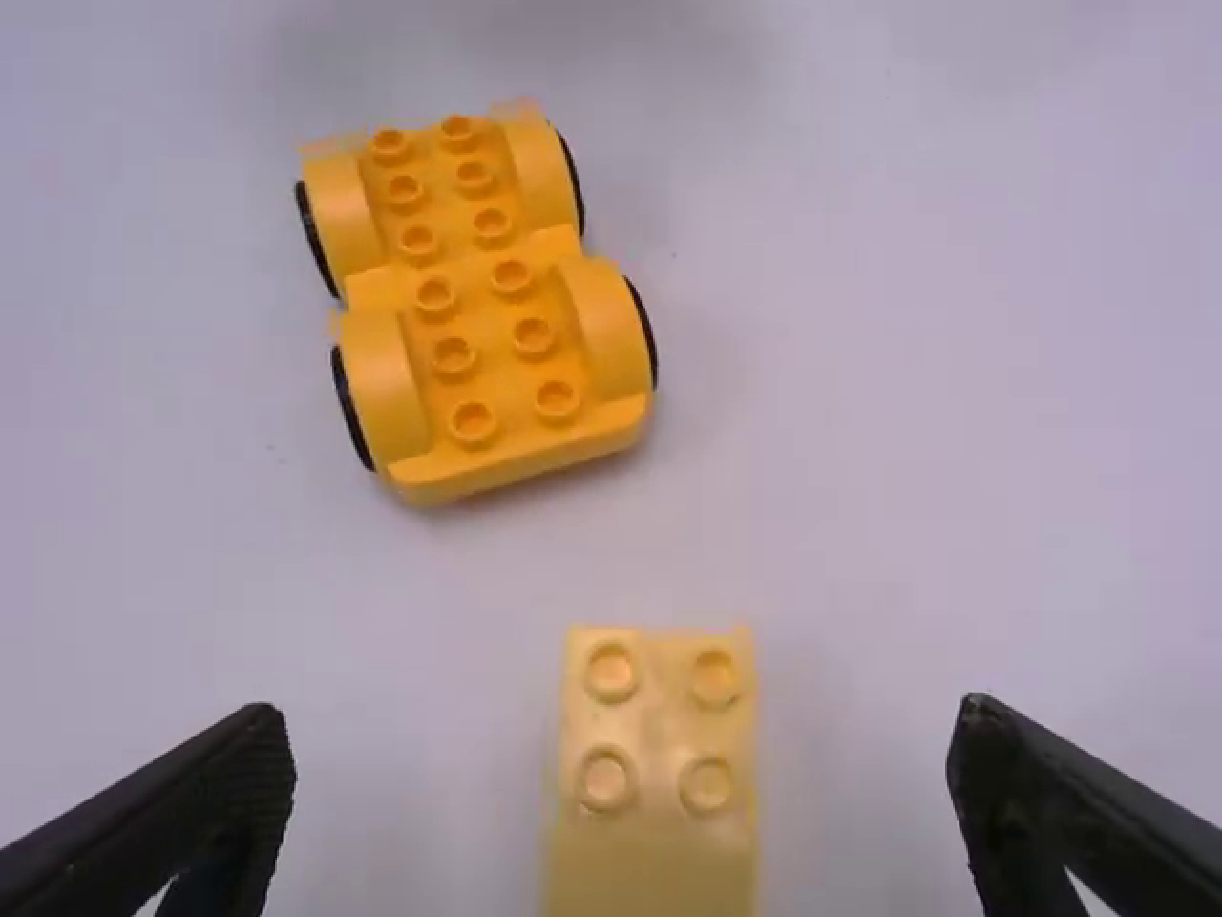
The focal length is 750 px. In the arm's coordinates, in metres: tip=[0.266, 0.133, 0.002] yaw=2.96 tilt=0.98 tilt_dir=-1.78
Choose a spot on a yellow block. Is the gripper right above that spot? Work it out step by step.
Yellow block: pixel (655, 843)
Spot straight below the gripper: (614, 764)
Offset right in the picture ≈ 0.007 m
Offset up in the picture ≈ -0.010 m
Picture right, in the arm's axes = (cos(yaw), sin(yaw)) = (cos(2.96), sin(2.96)) = (-0.984, 0.181)
Picture up, in the arm's axes = (-sin(yaw), cos(yaw)) = (-0.181, -0.984)
Move = offset right · picture right + offset up · picture up = 0.007 · (-0.984, 0.181) + (-0.010) · (-0.181, -0.984) = (-0.005, 0.011) m
Goal = tip + move = (0.266, 0.133) + (-0.005, 0.011) = (0.261, 0.144) m
Distance to move = √((-0.005)² + 0.011²) = 0.012 m
Lined up (within 0.02 m)? 0.012 < 0.02, so yes
